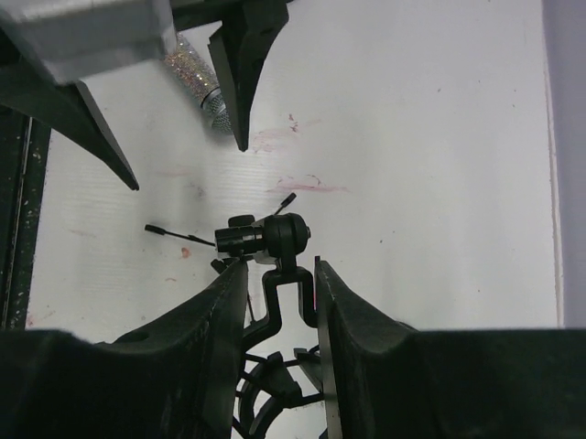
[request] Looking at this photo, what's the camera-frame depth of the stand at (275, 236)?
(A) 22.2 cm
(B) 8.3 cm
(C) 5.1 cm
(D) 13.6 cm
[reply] (D) 13.6 cm
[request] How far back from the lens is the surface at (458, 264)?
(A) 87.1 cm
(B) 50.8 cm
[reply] (B) 50.8 cm
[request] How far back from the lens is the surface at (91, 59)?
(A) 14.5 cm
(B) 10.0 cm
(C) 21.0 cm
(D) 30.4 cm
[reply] (B) 10.0 cm
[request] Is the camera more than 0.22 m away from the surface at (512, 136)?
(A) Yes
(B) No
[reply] (A) Yes
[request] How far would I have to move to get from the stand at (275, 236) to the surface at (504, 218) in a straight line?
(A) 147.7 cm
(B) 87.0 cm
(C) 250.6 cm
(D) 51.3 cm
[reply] (D) 51.3 cm
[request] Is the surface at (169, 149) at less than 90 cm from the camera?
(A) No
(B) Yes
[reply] (B) Yes
